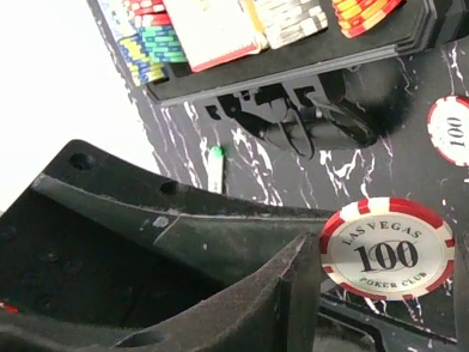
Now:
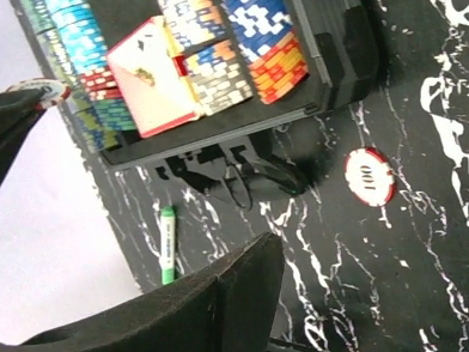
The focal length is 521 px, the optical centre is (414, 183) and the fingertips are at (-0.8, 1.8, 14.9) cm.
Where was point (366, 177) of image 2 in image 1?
[453, 131]
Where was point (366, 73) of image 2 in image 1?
out of view
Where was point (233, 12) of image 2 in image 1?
out of view
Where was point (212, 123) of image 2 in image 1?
[276, 59]
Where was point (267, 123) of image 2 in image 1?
[344, 62]
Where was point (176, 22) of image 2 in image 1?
out of view
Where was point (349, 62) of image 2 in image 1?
out of view
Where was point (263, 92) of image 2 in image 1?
[347, 22]
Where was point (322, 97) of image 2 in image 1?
[422, 31]
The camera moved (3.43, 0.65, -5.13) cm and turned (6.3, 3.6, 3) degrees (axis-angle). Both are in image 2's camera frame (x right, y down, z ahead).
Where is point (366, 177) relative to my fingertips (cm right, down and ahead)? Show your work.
Same point in image 1: (453, 131)
Lens distortion: small
Corrected for the turn = (453, 131) rotated by (-6.3, -3.6, -3) degrees = (419, 187)
Disparity in x = 419 - 366 = 53 px
Pixels from centre = 419 - 414 = 5 px
Depth = (focal length * move right - pixels from centre * move ahead) / disparity = (521 * 3.43 - 5 * (-5.13)) / 53 = (1787.03 - (-25.65)) / 53 = 1812.68 / 53 = 34.2 cm
Right of the camera = (x - centre x) * depth / focal length = (366 - 414) * 34.2 / 521 = -3.2 cm
Down from the camera = (y - centre y) * depth / focal length = (177 - 183) * 34.2 / 521 = -0.4 cm
From the fingertips = (right, down, depth) - fingertips = (-3.2, -0.4, 34.2) - (-0.8, 1.8, 14.9) = (-2.4, -2.2, 19.3) cm
Between the fingers? no
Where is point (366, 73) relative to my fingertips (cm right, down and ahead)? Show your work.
Same point in image 1: out of view, so can't triangulate
Depth ≈ 27.7 cm
Right of the camera = (x - centre x) * depth / focal length = (366 - 414) * 27.7 / 521 = -2.6 cm
Down from the camera = (y - centre y) * depth / focal length = (73 - 183) * 27.7 / 521 = -5.8 cm
From the fingertips = (right, down, depth) - fingertips = (-2.6, -5.8, 27.7) - (-0.8, 1.8, 14.9) = (-1.8, -7.6, 12.8) cm
Between the fingers? no
